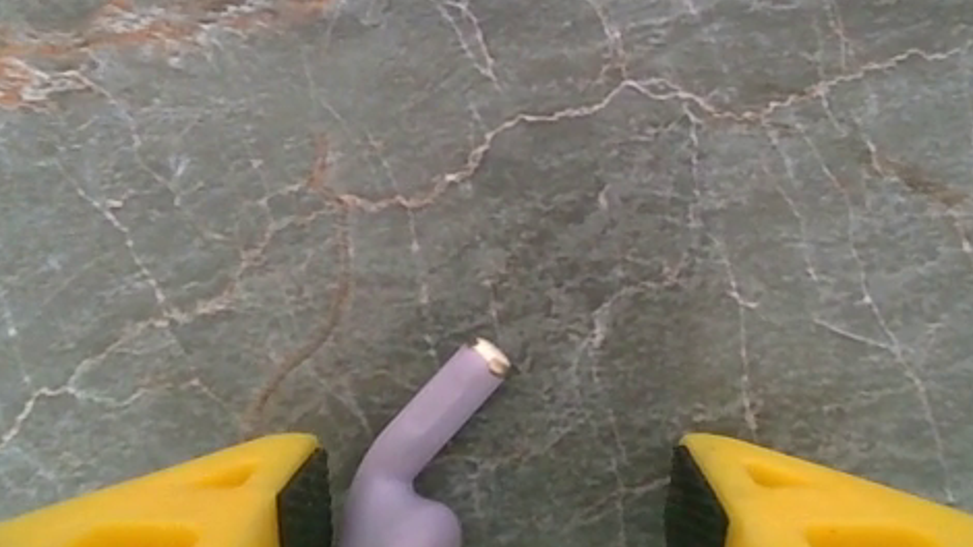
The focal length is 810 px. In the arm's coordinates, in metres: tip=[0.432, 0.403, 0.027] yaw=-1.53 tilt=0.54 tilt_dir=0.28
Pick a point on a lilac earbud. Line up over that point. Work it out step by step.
Lilac earbud: pixel (398, 545)
Where the gripper would land: (503, 464)
Offset right in the picture: about -0.011 m
Offset up in the picture: about -0.008 m
Picture right, in the arm's axes = (cos(yaw), sin(yaw)) = (cos(-1.53), sin(-1.53)) = (0.041, -0.999)
Picture up, in the arm's axes = (-sin(yaw), cos(yaw)) = (0.999, 0.041)
Move = offset right * picture right + offset up * picture up = -0.011 * (0.041, -0.999) + (-0.008) * (0.999, 0.041) = (-0.008, 0.011) m
Goal = tip + move = (0.432, 0.403) + (-0.008, 0.011) = (0.424, 0.414) m
Distance to move = sqrt((-0.008)^2 + 0.011^2) = 0.014 m
Lined up to begin with (within 0.02 m)? 0.014 < 0.02, so yes
